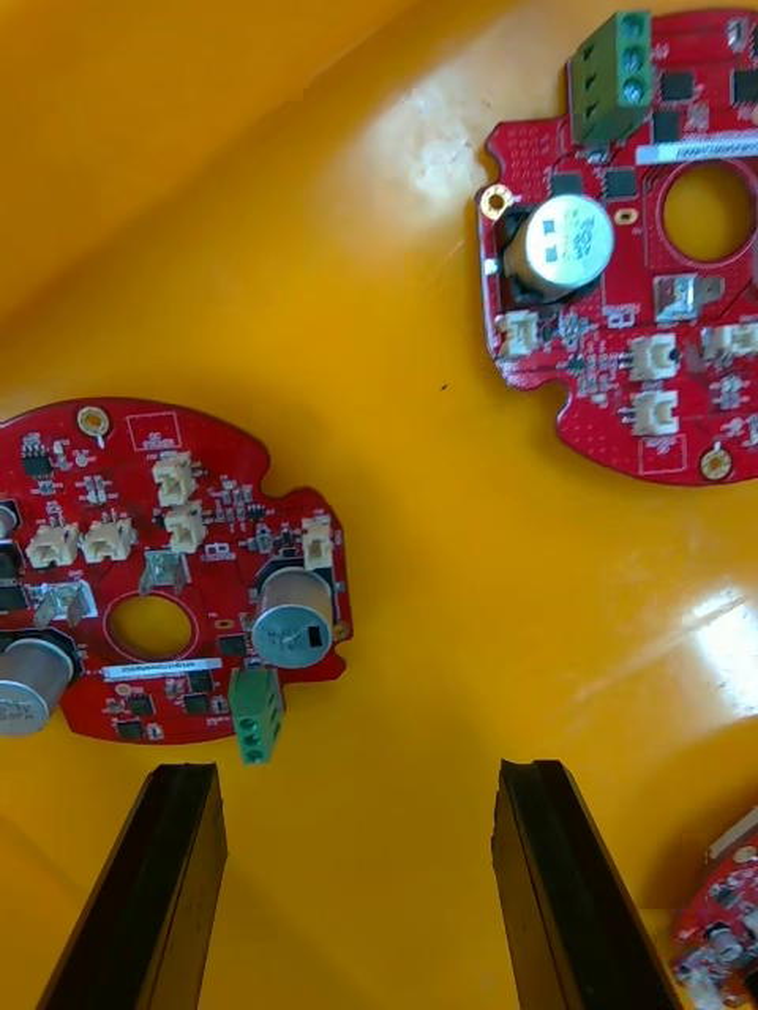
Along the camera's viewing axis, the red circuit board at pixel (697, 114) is 12 cm out.
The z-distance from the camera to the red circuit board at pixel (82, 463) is 12 cm.
